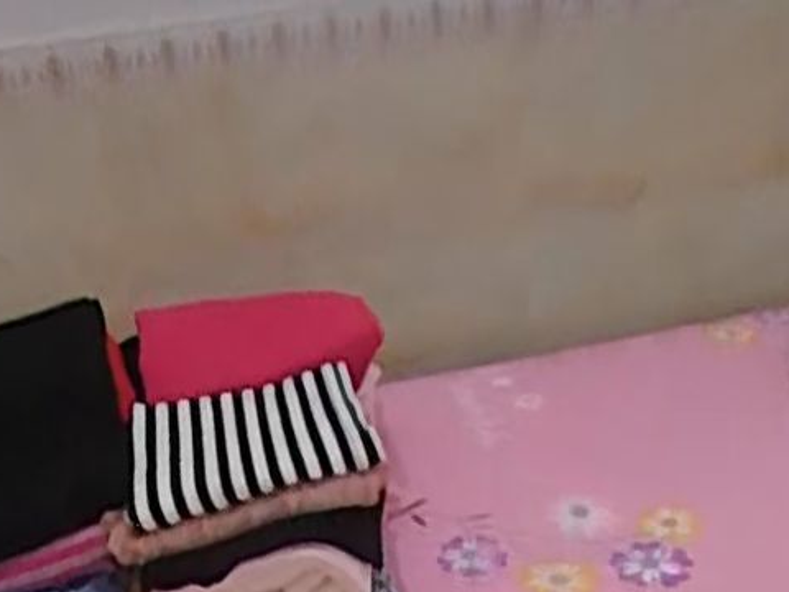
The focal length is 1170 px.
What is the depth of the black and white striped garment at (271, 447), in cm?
100.5
